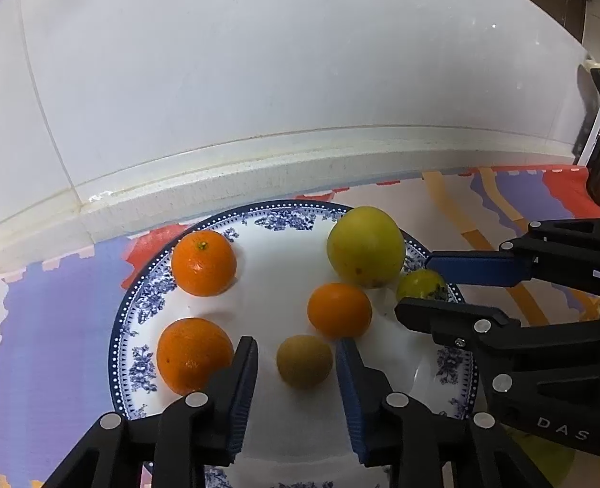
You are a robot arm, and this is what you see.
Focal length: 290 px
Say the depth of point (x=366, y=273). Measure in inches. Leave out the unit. 6.4
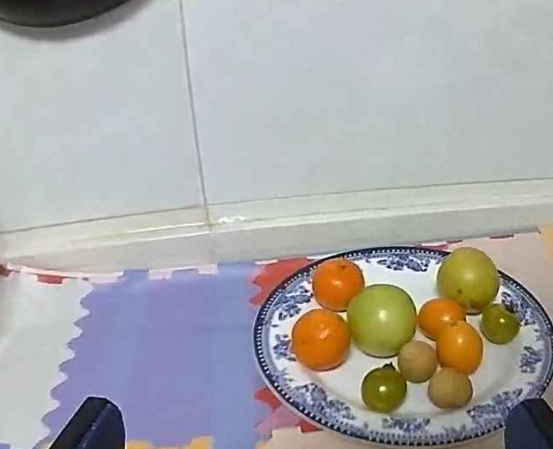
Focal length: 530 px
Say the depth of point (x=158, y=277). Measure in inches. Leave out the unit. 18.2
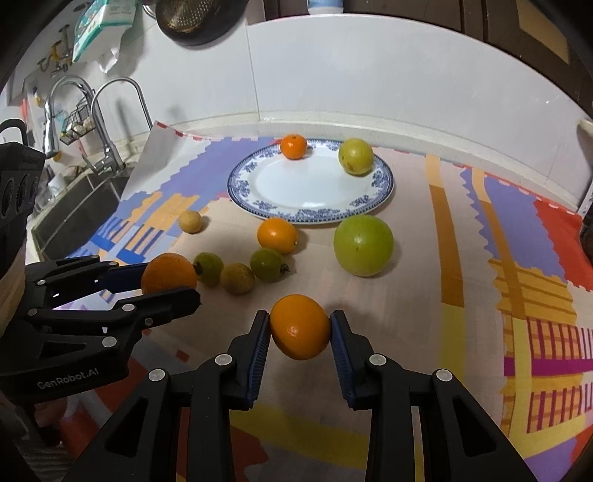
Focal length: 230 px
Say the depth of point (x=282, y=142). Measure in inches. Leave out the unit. 12.5
